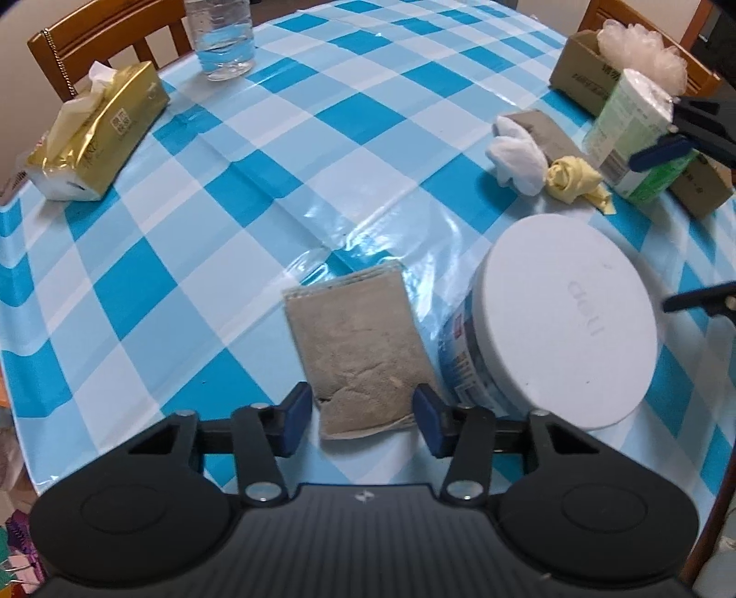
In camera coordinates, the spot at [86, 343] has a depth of 17.5 cm.
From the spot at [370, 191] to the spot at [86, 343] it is 22.3 cm.
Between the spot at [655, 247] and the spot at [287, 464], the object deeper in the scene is the spot at [655, 247].
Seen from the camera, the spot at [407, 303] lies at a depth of 17.7 cm.
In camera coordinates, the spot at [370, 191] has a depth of 22.3 cm.
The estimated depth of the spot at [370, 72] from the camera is 28.2 cm.
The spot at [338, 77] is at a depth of 27.7 cm.
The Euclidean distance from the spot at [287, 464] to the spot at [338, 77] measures 32.7 cm.
